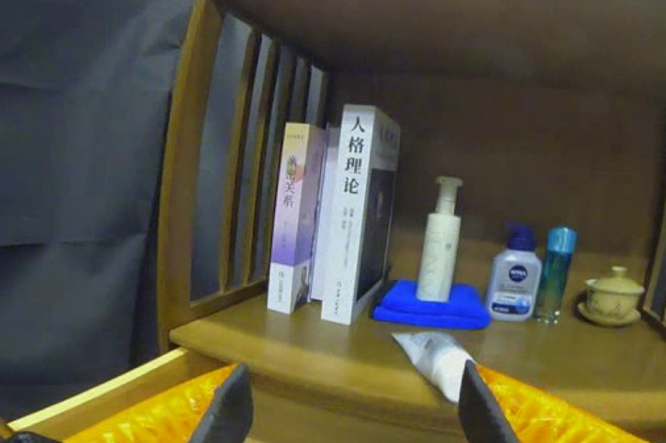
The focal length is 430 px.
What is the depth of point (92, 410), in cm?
24.3
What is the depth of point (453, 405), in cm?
29.3
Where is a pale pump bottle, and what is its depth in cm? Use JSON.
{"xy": [442, 229], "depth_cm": 52.7}
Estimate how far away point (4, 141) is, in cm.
59.8
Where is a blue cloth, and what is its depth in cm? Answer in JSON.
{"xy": [460, 314], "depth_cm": 47.1}
